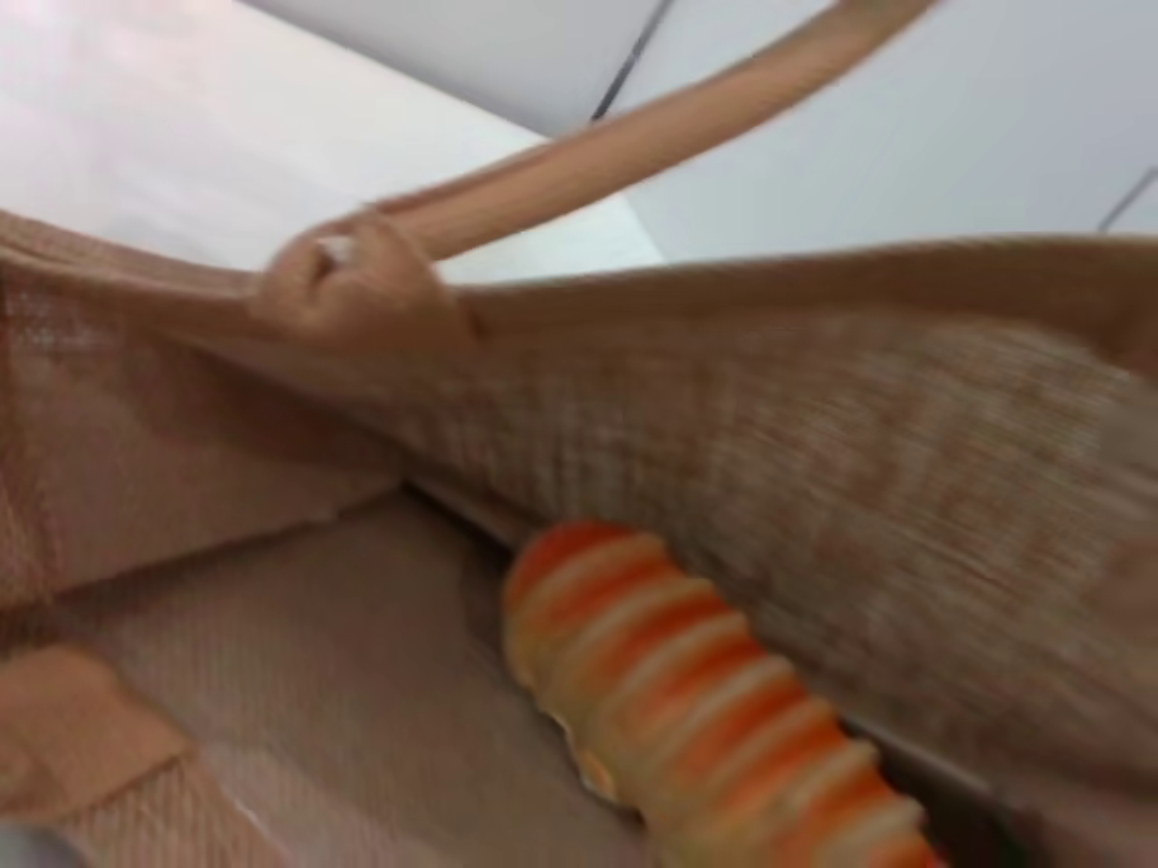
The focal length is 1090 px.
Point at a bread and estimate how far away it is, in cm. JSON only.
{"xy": [706, 707], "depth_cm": 25.6}
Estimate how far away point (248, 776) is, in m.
0.224
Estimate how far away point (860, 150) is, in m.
0.589
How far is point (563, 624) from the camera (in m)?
0.268
